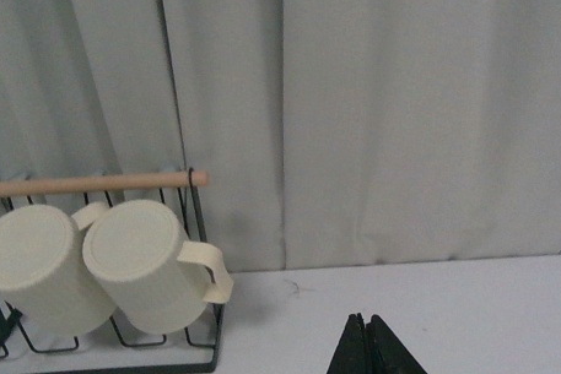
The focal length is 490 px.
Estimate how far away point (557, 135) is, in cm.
47.7
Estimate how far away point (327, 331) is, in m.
0.50
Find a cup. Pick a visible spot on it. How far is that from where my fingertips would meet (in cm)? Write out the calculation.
Where the fingertips would meet: pixel (343, 324), depth ≈ 10.0 cm
Cup: pixel (161, 276), depth ≈ 36.3 cm
Ahead = object depth − fingertip depth = 36.3 − 10.0 = 26.3 cm
Right of the fingertips ≈ -11.5 cm
Down from the fingertips ≈ 2.4 cm
Straight-line distance = √(ahead² + right² + down²) = √(26.3² + (-11.5)² + 2.4²) = 28.8 cm
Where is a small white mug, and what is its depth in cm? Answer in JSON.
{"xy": [27, 254], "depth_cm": 36.1}
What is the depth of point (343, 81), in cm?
43.5
